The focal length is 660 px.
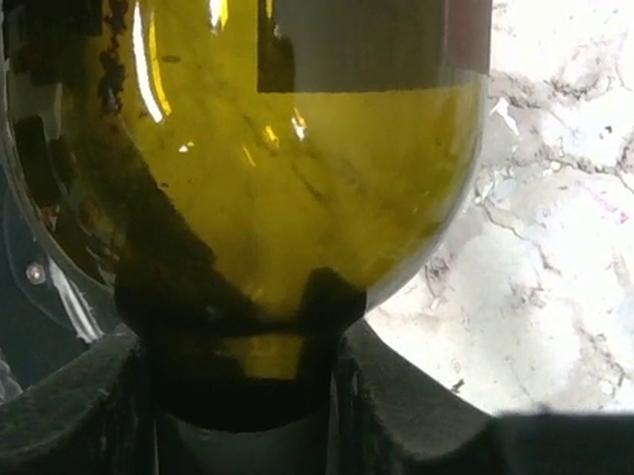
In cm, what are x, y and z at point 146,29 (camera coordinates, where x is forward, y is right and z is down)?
(8.5, -2.3, -2.8)

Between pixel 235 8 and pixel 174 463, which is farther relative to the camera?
pixel 174 463

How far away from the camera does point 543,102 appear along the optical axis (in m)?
0.295

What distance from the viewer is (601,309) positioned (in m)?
0.299

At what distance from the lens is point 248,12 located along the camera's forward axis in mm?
84

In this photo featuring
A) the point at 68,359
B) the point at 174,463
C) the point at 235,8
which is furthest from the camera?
the point at 68,359

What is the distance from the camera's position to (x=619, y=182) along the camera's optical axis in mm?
292

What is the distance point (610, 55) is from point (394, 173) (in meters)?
0.234

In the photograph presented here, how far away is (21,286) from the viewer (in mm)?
365

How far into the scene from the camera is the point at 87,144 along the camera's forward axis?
0.297 ft

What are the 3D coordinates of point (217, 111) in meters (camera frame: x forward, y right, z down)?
(0.087, -0.014, -0.017)

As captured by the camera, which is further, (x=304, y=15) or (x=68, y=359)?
(x=68, y=359)

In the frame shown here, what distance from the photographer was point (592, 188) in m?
0.295

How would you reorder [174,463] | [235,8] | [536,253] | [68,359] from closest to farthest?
1. [235,8]
2. [174,463]
3. [536,253]
4. [68,359]

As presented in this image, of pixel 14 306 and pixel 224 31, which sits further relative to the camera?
pixel 14 306

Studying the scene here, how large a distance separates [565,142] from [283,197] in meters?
0.236

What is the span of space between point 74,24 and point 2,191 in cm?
31.2

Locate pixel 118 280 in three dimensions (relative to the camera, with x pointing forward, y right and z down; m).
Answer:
(0.099, -0.030, 0.007)

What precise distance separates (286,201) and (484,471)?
0.178 feet

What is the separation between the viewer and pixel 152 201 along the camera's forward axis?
0.091m

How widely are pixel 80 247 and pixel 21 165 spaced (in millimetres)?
16

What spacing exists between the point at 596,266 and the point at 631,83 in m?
0.080

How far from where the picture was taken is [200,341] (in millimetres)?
102
